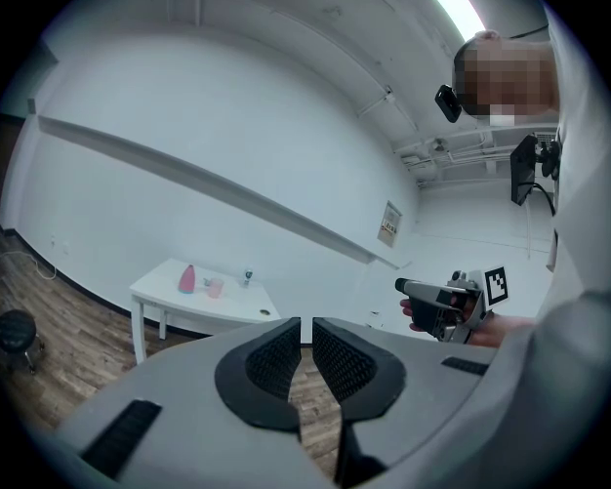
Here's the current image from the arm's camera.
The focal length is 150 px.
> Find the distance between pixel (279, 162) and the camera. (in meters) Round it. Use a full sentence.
The camera sees pixel (279, 162) at a depth of 1.1 metres.
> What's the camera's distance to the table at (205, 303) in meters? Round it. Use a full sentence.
The table at (205, 303) has a depth from the camera of 0.7 metres.
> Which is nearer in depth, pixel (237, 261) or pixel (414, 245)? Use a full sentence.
Between pixel (237, 261) and pixel (414, 245), the one that comes first in depth is pixel (237, 261).
